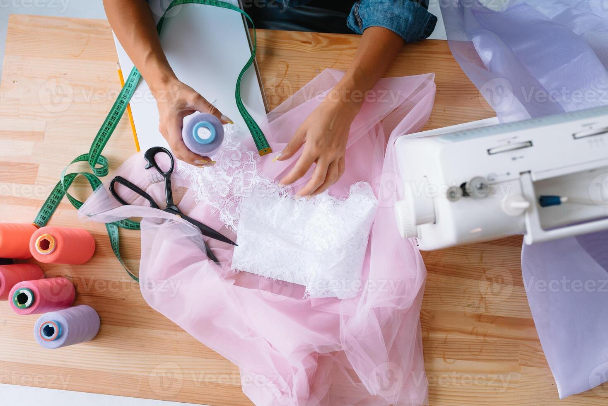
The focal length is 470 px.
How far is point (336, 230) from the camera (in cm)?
65.6
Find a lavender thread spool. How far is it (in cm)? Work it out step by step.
Pixel: (67, 327)
Edge pixels: (34, 335), (98, 318)
Size in the image = √((98 − 34)² + (335 − 318)²) = 66 px
True size ≈ 8.8 cm
Distance from the camera = focal length × true size / size in the image = 470 × 8.8 / 66 = 62.7 cm
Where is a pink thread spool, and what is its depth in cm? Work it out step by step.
Pixel: (42, 295)
Edge pixels: (10, 299), (75, 291)
Size in the image = √((75 − 10)² + (299 − 291)²) = 65 px
True size ≈ 8.9 cm
Distance from the camera = focal length × true size / size in the image = 470 × 8.9 / 65 = 64.4 cm
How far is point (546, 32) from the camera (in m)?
0.687
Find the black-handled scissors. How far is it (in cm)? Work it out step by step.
Pixel: (170, 197)
Edge pixels: (115, 177), (235, 245)
Size in the image = √((235 − 115)² + (245 − 177)²) = 138 px
True size ≈ 19.9 cm
Distance from the camera = focal length × true size / size in the image = 470 × 19.9 / 138 = 67.8 cm
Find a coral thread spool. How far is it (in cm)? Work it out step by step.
Pixel: (62, 245)
Edge pixels: (30, 244), (94, 247)
Size in the image = √((94 − 30)² + (247 − 244)²) = 64 px
True size ≈ 8.8 cm
Distance from the camera = focal length × true size / size in the image = 470 × 8.8 / 64 = 64.6 cm
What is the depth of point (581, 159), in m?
0.499
